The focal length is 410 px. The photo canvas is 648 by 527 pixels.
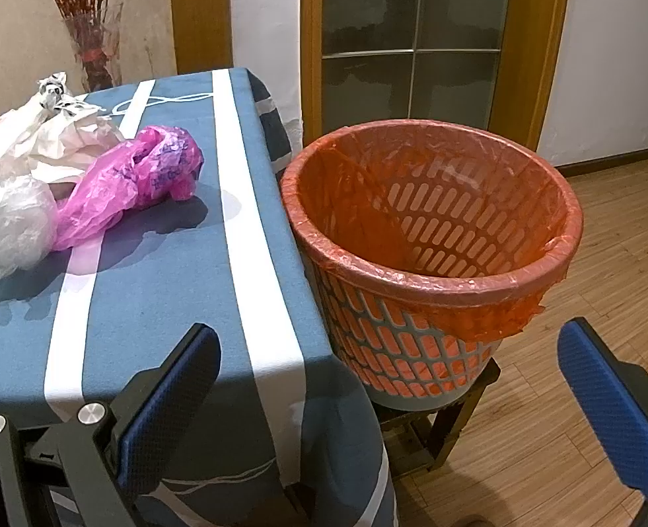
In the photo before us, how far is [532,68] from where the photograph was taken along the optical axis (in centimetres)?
137.0

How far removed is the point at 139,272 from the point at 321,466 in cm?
20.7

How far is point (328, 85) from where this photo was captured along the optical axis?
1470mm

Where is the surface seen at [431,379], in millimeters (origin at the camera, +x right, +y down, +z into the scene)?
(107, 123, 404)

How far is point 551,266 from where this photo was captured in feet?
0.90

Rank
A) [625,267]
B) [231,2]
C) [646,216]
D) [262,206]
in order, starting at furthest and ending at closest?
1. [646,216]
2. [625,267]
3. [231,2]
4. [262,206]

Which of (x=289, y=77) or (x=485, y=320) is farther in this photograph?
(x=289, y=77)

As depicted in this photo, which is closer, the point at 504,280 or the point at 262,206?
the point at 504,280

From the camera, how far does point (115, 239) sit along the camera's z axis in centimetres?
29.9

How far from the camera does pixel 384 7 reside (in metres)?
1.30

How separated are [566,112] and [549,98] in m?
0.15

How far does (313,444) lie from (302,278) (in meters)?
0.13

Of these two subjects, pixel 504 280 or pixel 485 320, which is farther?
pixel 485 320

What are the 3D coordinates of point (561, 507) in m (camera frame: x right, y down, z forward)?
(0.524, 0.614, 0.727)

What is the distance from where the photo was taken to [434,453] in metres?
0.78

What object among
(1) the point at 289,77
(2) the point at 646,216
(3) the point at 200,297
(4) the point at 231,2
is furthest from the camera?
(2) the point at 646,216

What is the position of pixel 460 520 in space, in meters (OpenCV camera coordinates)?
(0.276, 0.598, 0.756)

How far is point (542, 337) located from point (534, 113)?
950 millimetres

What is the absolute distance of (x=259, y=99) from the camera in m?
0.70

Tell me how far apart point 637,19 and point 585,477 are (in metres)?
1.98

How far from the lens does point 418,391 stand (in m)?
0.43

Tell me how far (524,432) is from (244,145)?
37.42 inches

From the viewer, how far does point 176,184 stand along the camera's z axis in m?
0.29
